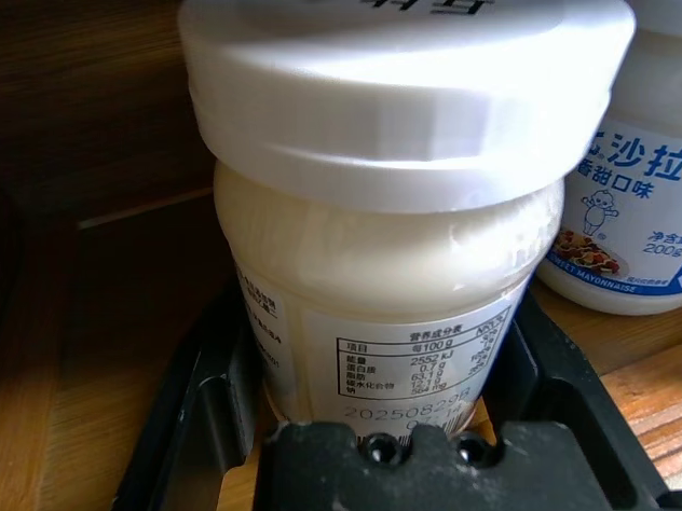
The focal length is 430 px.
foreground pick, the white bottle near x=394, y=213 vs the surface at x=570, y=322: the white bottle near x=394, y=213
foreground pick, the surface at x=534, y=392 vs the surface at x=604, y=329: the surface at x=534, y=392
foreground pick, the surface at x=642, y=151 vs the surface at x=301, y=319: the surface at x=301, y=319
distance from the white bottle near x=394, y=213 to the surface at x=301, y=319: 0.8 inches
estimated depth of the surface at x=176, y=431: 2.4 inches
distance from camera to the surface at x=389, y=425: 3.0 inches
